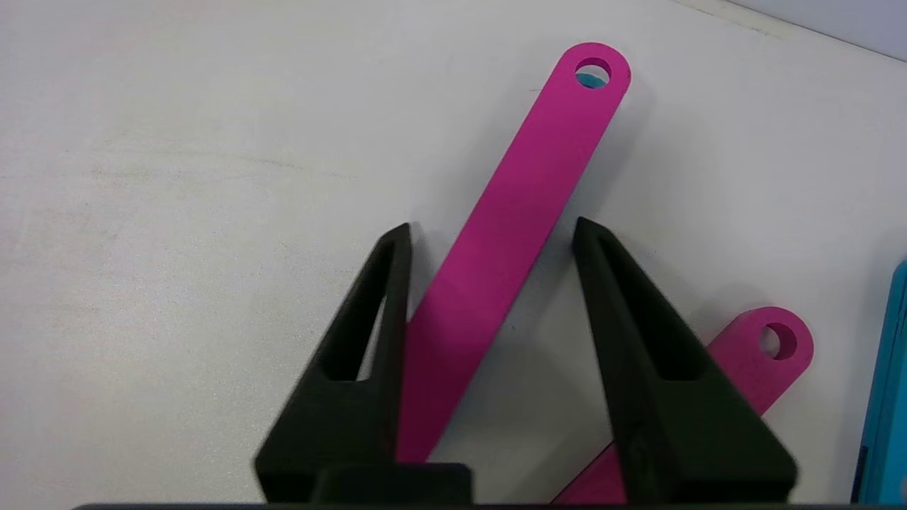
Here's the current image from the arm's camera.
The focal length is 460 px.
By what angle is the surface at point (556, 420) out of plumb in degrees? 90
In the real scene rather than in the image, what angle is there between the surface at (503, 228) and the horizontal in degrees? 1
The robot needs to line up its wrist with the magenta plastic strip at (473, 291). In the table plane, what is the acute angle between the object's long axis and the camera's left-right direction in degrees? 60
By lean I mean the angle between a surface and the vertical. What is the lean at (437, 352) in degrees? 64
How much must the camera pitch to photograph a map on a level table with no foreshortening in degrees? 13
